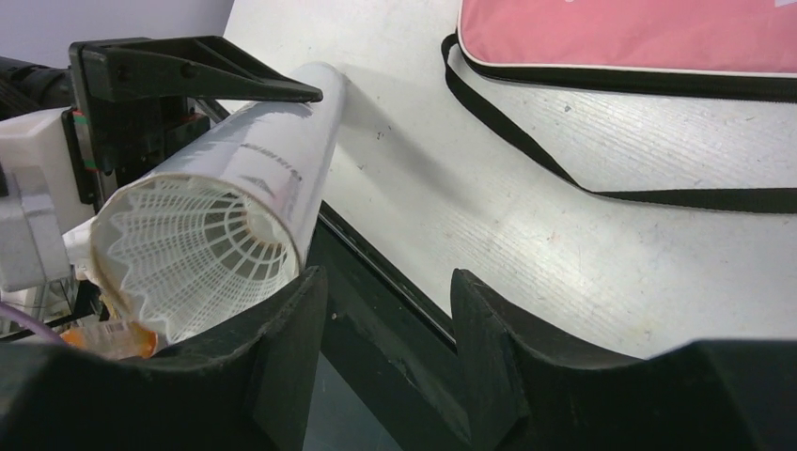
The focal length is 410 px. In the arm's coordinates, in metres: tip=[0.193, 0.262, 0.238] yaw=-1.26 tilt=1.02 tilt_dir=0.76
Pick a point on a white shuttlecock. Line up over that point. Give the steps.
White shuttlecock: at (188, 255)
Spot straight below the gripper: (553, 246)
Error right in the image ≈ -0.058 m
Error up in the image ≈ 0.007 m (as if seen from straight overhead; perspective puts the point's pixel below the landing spot)
Image right, in the arm's axes = (cos(yaw), sin(yaw)) = (cos(-1.26), sin(-1.26)) = (0.306, -0.952)
Image up, in the arm's axes = (-sin(yaw), cos(yaw)) = (0.952, 0.306)
Move = error right × image right + error up × image up = -0.058 × (0.306, -0.952) + 0.007 × (0.952, 0.306) = (-0.011, 0.057) m
Target = tip + move = (0.193, 0.262) + (-0.011, 0.057) = (0.182, 0.319) m
Distance to move = √((-0.011)² + 0.057²) = 0.058 m
Lined up before the move (within 0.02 m)? 0.058 ≥ 0.02, so no
